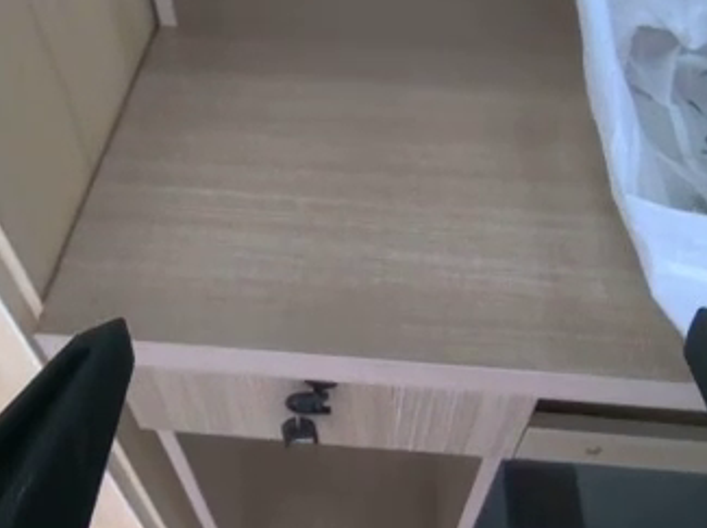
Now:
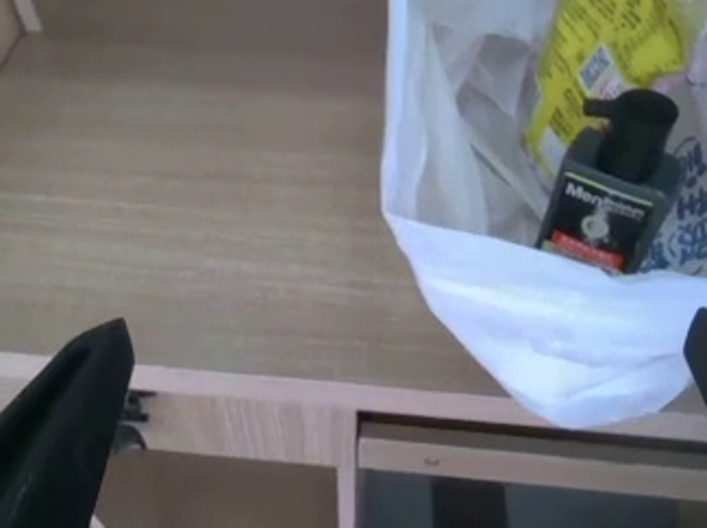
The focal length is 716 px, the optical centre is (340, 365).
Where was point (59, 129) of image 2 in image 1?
[214, 123]
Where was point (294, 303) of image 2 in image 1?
[484, 294]
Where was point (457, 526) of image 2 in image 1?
[540, 518]
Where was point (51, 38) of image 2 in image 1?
[187, 33]
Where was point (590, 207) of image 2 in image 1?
out of view
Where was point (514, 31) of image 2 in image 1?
[664, 22]
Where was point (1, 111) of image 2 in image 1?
[151, 106]
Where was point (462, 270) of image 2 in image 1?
[700, 253]
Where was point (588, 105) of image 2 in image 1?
out of view
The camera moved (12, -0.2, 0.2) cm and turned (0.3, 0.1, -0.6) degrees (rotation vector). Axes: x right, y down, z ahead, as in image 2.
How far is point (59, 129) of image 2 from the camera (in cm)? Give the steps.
In image 1: (214, 123)
Lens distortion: small
Corrected for the turn = (214, 123) rotated by (-0.3, -0.1, 0.6) degrees = (215, 126)
Parallax in x = 215 − 59 = 156 px
Pixels from centre = 215 − 340 = -125 px
Depth = (focal length × move right − pixels from centre × move ahead) ÷ parallax = (716 × 12 − (-125) × 0.2) ÷ 156 = (8592 − (-25)) ÷ 156 = 8617 ÷ 156 = 55.2 cm
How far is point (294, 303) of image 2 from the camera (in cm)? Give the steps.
In image 1: (484, 294)
Lens distortion: small
Corrected for the turn = (484, 294) rotated by (-0.3, -0.1, 0.6) degrees = (483, 299)
Parallax in x = 483 − 294 = 189 px
Pixels from centre = 483 − 340 = 143 px
Depth = (focal length × move right − pixels from centre × move ahead) ÷ parallax = (716 × 12 − 143 × 0.2) ÷ 189 = (8592 − 28.6) ÷ 189 = 8563.4 ÷ 189 = 45.3 cm
